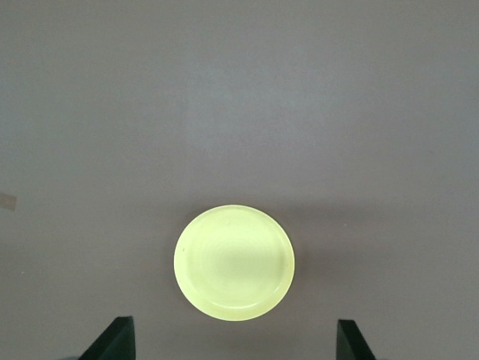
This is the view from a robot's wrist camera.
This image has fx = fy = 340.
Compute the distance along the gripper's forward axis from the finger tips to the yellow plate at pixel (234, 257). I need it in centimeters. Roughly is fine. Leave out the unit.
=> 37
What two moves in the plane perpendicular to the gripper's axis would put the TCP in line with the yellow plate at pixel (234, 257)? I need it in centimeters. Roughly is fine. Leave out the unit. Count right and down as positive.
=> -3, 7
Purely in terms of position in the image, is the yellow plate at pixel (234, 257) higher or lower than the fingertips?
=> higher
